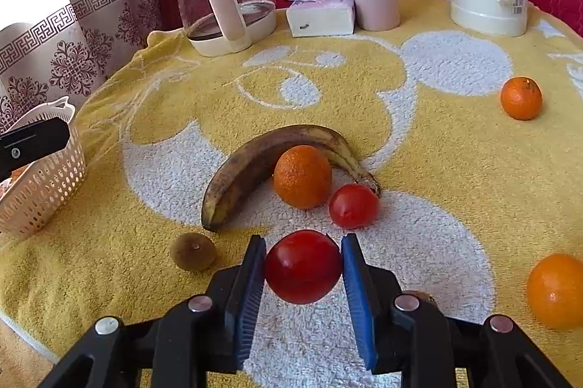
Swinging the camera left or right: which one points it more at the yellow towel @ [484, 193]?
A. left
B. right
B
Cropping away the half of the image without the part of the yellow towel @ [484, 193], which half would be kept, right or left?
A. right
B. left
A
